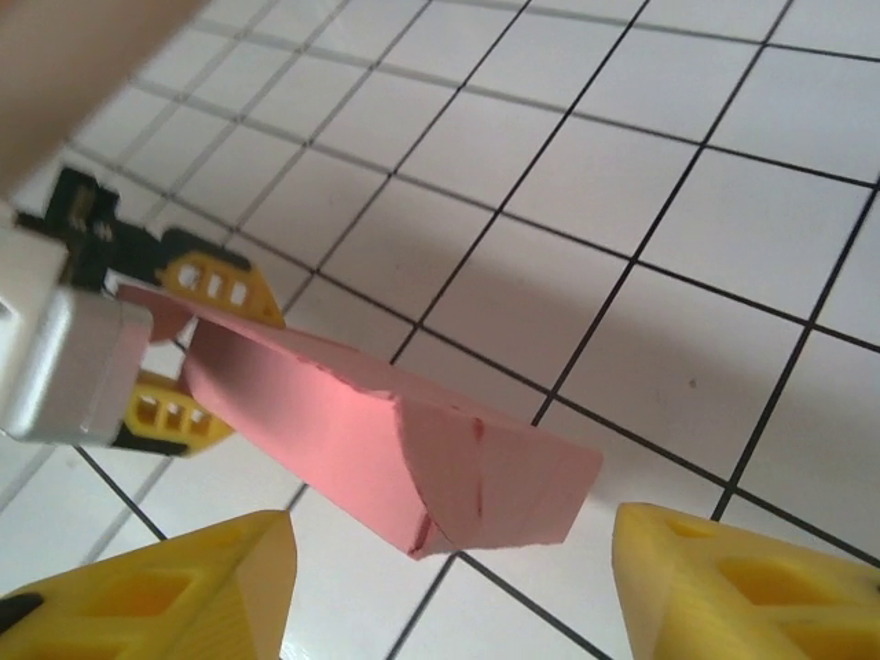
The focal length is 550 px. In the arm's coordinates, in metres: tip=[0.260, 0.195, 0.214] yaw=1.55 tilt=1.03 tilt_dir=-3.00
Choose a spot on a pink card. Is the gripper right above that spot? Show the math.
Pink card: at (442, 473)
Where the gripper would land: (559, 614)
Offset right in the picture ≈ -0.011 m
Offset up in the picture ≈ 0.023 m
Picture right, in the arm's axes = (cos(yaw), sin(yaw)) = (cos(1.55), sin(1.55)) = (0.021, 1.000)
Picture up, in the arm's axes = (-sin(yaw), cos(yaw)) = (-1.000, 0.021)
Move = offset right × picture right + offset up × picture up = -0.011 × (0.021, 1.000) + 0.023 × (-1.000, 0.021) = (-0.023, -0.011) m
Goal = tip + move = (0.260, 0.195) + (-0.023, -0.011) = (0.237, 0.184) m
Distance to move = √((-0.023)² + (-0.011)²) = 0.025 m
Lined up (within 0.02 m)? 0.025 ≥ 0.02, so no
